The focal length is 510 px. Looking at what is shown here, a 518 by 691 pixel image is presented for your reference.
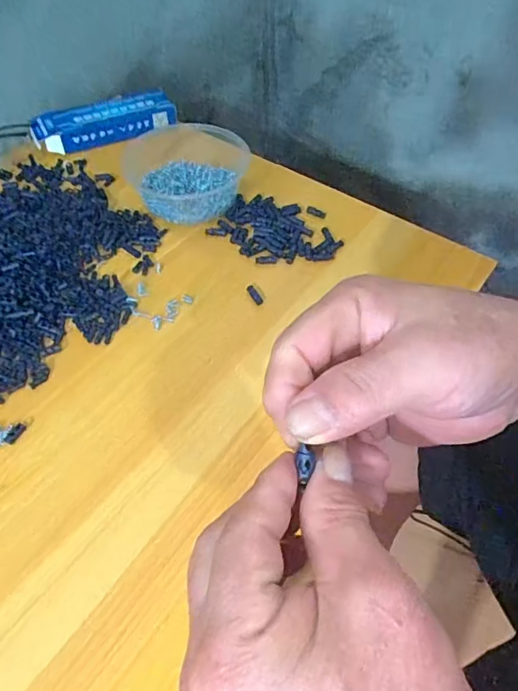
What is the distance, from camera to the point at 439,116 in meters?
0.83

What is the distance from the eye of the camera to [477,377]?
0.611 ft

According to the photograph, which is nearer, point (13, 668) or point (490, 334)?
point (490, 334)

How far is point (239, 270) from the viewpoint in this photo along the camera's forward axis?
529 millimetres

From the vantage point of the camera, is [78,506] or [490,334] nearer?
[490,334]

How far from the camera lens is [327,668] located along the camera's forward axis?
0.14m

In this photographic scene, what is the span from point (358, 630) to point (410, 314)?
0.11m

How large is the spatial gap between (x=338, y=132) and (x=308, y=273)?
1.744ft

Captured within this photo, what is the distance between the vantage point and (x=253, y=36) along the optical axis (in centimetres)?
87.6

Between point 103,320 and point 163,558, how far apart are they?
0.23m

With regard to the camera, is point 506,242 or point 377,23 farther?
point 506,242

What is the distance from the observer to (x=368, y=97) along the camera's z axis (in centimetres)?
87.4

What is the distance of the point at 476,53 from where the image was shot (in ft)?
2.33

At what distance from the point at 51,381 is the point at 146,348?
8.8 centimetres

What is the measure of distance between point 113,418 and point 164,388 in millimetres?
50

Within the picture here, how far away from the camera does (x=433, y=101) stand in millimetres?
808

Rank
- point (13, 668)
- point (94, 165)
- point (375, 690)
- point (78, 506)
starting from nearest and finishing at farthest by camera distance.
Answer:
point (375, 690)
point (13, 668)
point (78, 506)
point (94, 165)

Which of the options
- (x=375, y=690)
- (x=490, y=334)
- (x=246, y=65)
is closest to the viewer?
(x=375, y=690)

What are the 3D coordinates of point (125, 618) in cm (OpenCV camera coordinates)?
(-9.0, 18.4, 34.1)

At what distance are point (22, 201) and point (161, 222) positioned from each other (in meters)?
0.16

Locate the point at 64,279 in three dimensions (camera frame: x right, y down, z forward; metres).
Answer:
(-0.196, -0.066, 0.508)

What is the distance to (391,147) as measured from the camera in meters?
0.91

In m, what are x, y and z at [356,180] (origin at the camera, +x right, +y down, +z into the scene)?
(0.190, -0.324, 0.989)
